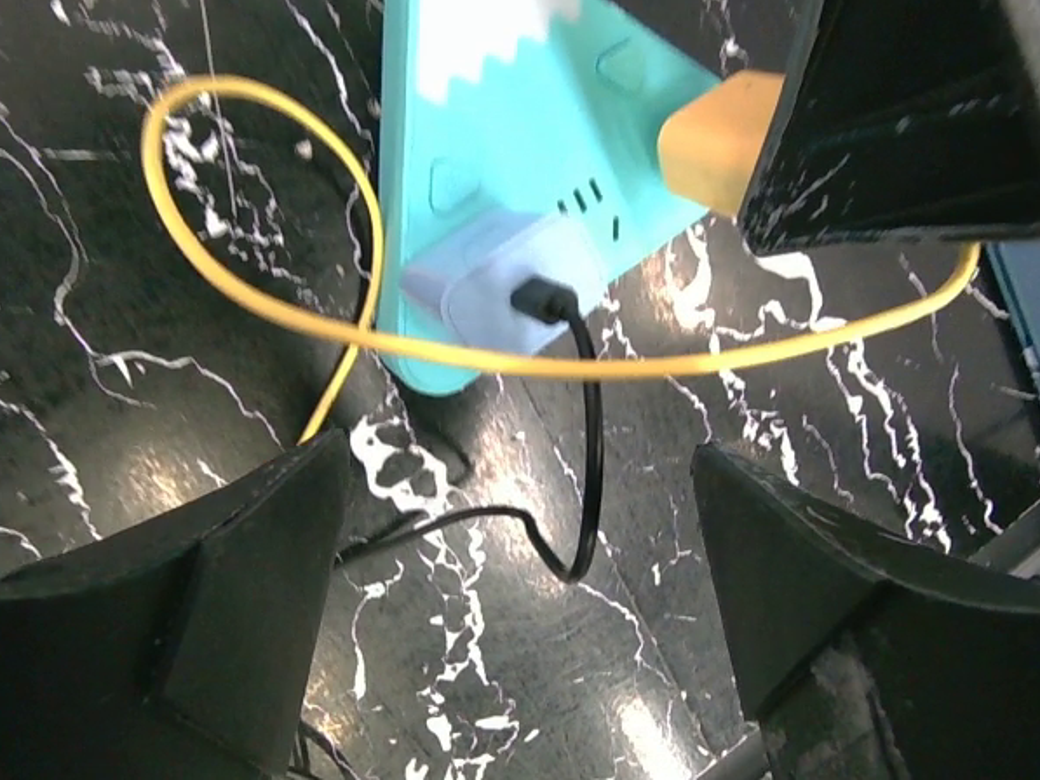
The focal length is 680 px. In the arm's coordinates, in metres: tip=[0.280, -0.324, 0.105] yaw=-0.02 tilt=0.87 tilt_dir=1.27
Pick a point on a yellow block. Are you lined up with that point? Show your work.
Yellow block: pixel (711, 143)
Spot straight below the gripper: (443, 411)
Gap right in the image ~ 0.057 m
Gap up in the image ~ 0.079 m
Image right, in the arm's axes = (cos(yaw), sin(yaw)) = (cos(-0.02), sin(-0.02)) = (1.000, -0.020)
Image up, in the arm's axes = (-sin(yaw), cos(yaw)) = (0.020, 1.000)
Move = gap right * image right + gap up * image up = 0.057 * (1.000, -0.020) + 0.079 * (0.020, 1.000) = (0.059, 0.078) m
Target = tip + move = (0.280, -0.324) + (0.059, 0.078) = (0.339, -0.246) m
Distance to move = sqrt(0.059**2 + 0.078**2) = 0.098 m
Lined up (within 0.02 m)? 0.098 >= 0.02, so no
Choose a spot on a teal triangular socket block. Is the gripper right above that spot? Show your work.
Teal triangular socket block: pixel (528, 96)
Spot straight below the gripper: (443, 411)
Gap right in the image ~ 0.015 m
Gap up in the image ~ 0.096 m
Image right, in the arm's axes = (cos(yaw), sin(yaw)) = (cos(-0.02), sin(-0.02)) = (1.000, -0.020)
Image up, in the arm's axes = (-sin(yaw), cos(yaw)) = (0.020, 1.000)
Move = gap right * image right + gap up * image up = 0.015 * (1.000, -0.020) + 0.096 * (0.020, 1.000) = (0.017, 0.096) m
Target = tip + move = (0.280, -0.324) + (0.017, 0.096) = (0.297, -0.228) m
Distance to move = sqrt(0.017**2 + 0.096**2) = 0.097 m
Lined up (within 0.02 m)? 0.097 >= 0.02, so no
